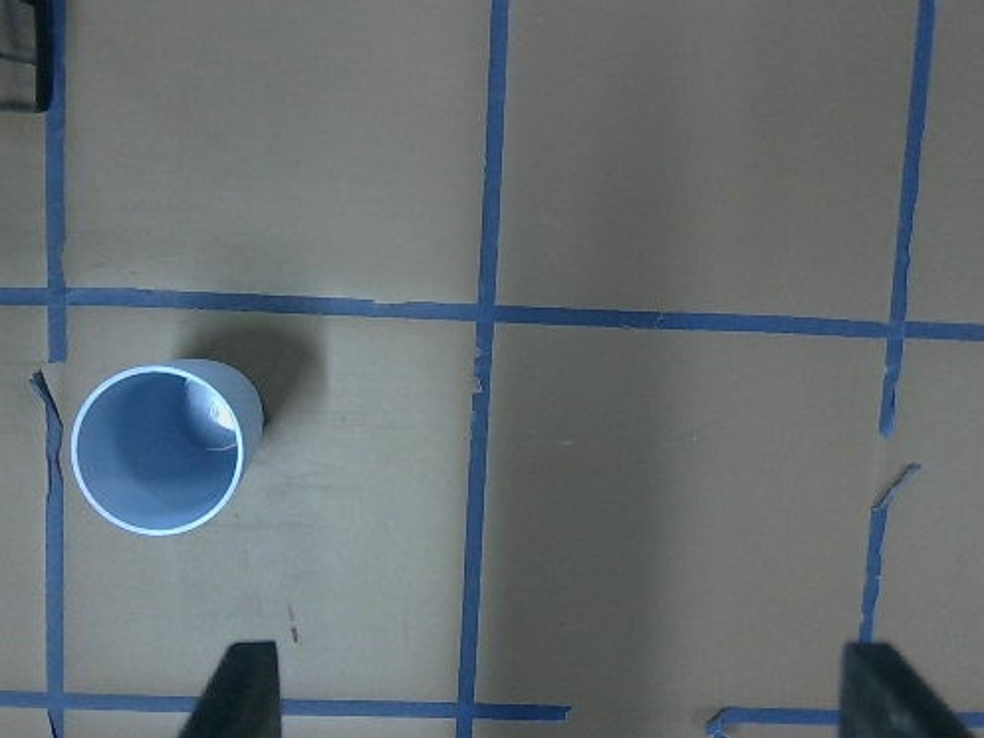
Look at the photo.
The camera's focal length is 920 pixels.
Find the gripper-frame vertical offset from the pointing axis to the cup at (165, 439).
It's 3.8 cm down in the gripper's frame.
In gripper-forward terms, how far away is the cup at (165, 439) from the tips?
Something like 35.0 cm.
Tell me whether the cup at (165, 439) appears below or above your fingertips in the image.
The cup at (165, 439) appears above the fingertips in the image.
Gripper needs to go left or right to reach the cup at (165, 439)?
My answer: left.
